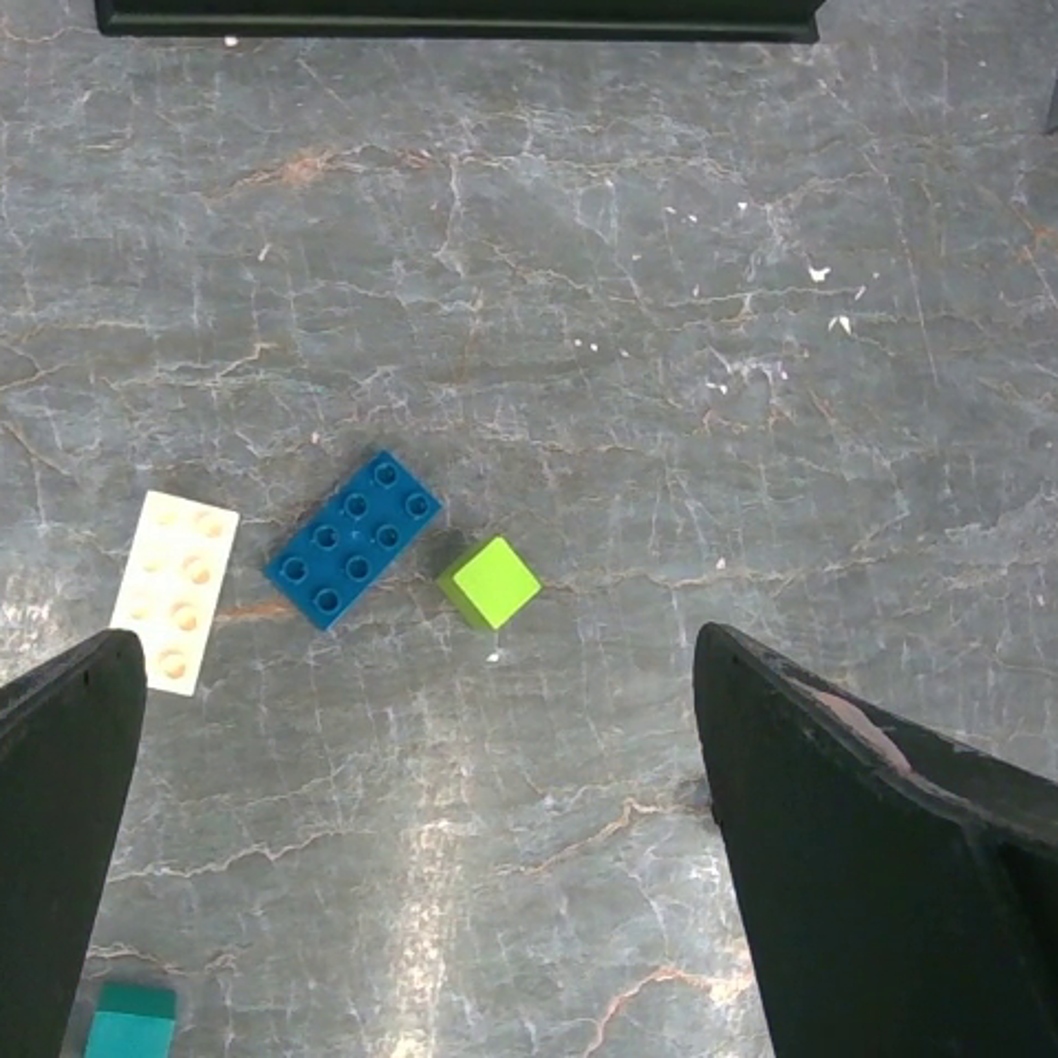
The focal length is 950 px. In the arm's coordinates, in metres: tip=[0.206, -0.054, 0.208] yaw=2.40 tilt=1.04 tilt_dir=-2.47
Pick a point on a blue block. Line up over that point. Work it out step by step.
Blue block: pixel (351, 541)
Where the gripper would land: (276, 657)
Error right in the picture ≈ 0.026 m
Error up in the picture ≈ 0.041 m
Picture right, in the arm's axes = (cos(yaw), sin(yaw)) = (cos(2.40), sin(2.40)) = (-0.737, 0.675)
Picture up, in the arm's axes = (-sin(yaw), cos(yaw)) = (-0.675, -0.737)
Move = error right * picture right + error up * picture up = 0.026 * (-0.737, 0.675) + 0.041 * (-0.675, -0.737) = (-0.047, -0.013) m
New position = tip + move = (0.206, -0.054) + (-0.047, -0.013) = (0.159, -0.067) m
Length of the move = sqrt((-0.047)^2 + (-0.013)^2) = 0.049 m
Already lined up (within 0.02 m)? 0.049 >= 0.02, so no
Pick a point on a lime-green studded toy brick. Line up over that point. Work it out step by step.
Lime-green studded toy brick: pixel (486, 583)
Where the gripper would land: (276, 657)
Error right in the picture ≈ 0.072 m
Error up in the picture ≈ 0.025 m
Picture right, in the arm's axes = (cos(yaw), sin(yaw)) = (cos(2.40), sin(2.40)) = (-0.737, 0.675)
Picture up, in the arm's axes = (-sin(yaw), cos(yaw)) = (-0.675, -0.737)
Move = error right * picture right + error up * picture up = 0.072 * (-0.737, 0.675) + 0.025 * (-0.675, -0.737) = (-0.070, 0.030) m
New position = tip + move = (0.206, -0.054) + (-0.070, 0.030) = (0.136, -0.024) m
Length of the move = sqrt((-0.070)^2 + 0.030^2) = 0.076 m
Already lined up (within 0.02 m)? 0.076 >= 0.02, so no
